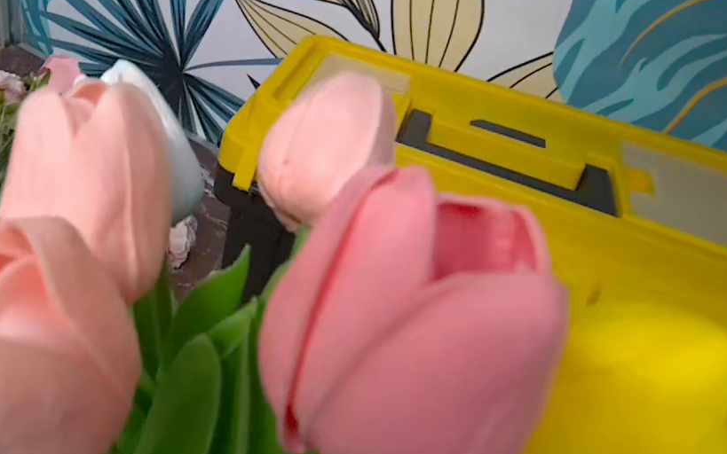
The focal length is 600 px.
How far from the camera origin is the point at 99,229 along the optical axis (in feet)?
0.31

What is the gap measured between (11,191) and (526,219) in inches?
3.25

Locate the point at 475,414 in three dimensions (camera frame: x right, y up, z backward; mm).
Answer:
(12, -21, -84)

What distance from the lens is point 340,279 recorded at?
0.08 meters

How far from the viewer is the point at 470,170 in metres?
0.41

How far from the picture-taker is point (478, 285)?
80 mm

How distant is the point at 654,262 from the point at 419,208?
36.0 cm

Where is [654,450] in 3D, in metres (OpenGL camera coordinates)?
(0.036, -0.027, -0.101)

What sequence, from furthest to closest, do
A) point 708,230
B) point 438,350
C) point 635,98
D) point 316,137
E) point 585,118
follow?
point 635,98 > point 585,118 > point 708,230 > point 316,137 > point 438,350

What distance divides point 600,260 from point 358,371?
351mm

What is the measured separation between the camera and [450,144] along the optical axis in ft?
1.45

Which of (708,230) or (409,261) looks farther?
(708,230)

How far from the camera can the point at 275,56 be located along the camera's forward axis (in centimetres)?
63.4

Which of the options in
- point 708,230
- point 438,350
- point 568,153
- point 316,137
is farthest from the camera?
point 568,153

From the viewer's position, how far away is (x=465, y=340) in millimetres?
80

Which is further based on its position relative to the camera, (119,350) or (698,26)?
(698,26)

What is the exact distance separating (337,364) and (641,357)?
46 millimetres

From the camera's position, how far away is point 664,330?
0.11 meters

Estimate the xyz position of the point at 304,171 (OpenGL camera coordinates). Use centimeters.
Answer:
(-1.5, 1.3, -14.5)

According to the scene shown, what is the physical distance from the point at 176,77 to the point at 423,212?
676 millimetres

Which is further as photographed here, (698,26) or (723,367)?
(698,26)

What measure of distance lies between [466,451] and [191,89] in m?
0.67

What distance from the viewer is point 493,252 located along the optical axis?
0.284 ft
